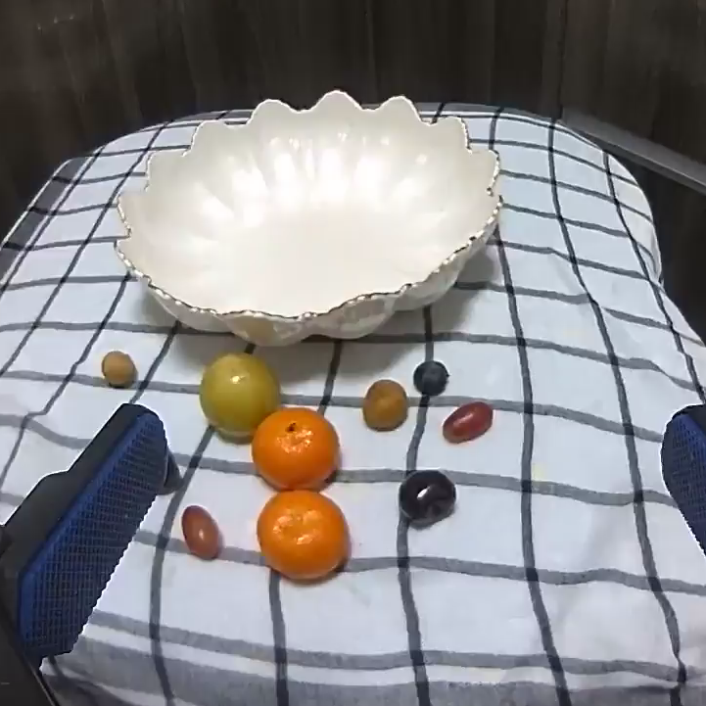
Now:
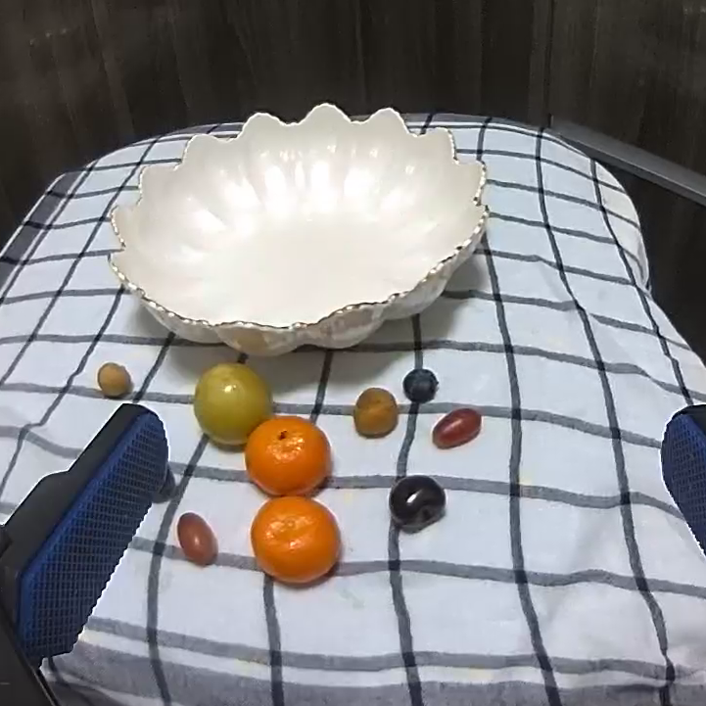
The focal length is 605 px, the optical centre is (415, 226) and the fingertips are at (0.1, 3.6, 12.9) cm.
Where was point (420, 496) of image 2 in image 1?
[430, 491]
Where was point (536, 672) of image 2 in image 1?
[546, 672]
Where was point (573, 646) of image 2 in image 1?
[584, 646]
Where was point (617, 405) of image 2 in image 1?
[630, 401]
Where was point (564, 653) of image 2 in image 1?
[575, 653]
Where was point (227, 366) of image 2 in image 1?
[235, 356]
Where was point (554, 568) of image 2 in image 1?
[566, 566]
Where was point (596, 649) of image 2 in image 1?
[608, 650]
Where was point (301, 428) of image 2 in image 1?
[309, 420]
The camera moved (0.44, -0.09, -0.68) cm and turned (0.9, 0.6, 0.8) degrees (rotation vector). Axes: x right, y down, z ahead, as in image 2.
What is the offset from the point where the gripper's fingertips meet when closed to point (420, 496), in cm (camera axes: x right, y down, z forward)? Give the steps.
Same point in image 1: (430, 491)
Lens distortion: too large to triangulate
Depth by eye ≈ 28.2 cm
Right of the camera ≈ 0.2 cm
Down from the camera ≈ 13.5 cm
Offset = (right, down, depth) − fingertips = (0.2, 13.5, 28.2) − (0.1, 3.6, 12.9) = (0.1, 9.9, 15.3) cm
Between the fingers? no
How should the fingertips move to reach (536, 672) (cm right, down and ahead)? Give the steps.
Same point in image 1: (546, 672)
Lens distortion: significant, but it mostly cancels in the depth
Without the rotation = (546, 672) rotated by (-0.9, -0.6, -0.8) degrees = (547, 684)
Disparity in y = 684 − 672 = 12 px
Pixels from centre = 684 − 226 = 458 px
Depth = (focal length × move down − pixels from centre × move ahead) / disparity = (605 × (-0.09) − 458 × (-0.68)) / 12 = (-54.45 − (-311.44)) / 12 = 256.99 / 12 = 21.4 cm
Right of the camera ≈ 5.4 cm
Down from the camera ≈ 20.1 cm
Offset = (right, down, depth) − fingertips = (5.4, 20.1, 21.4) − (0.1, 3.6, 12.9) = (5.3, 16.5, 8.5) cm
Between the fingers? no
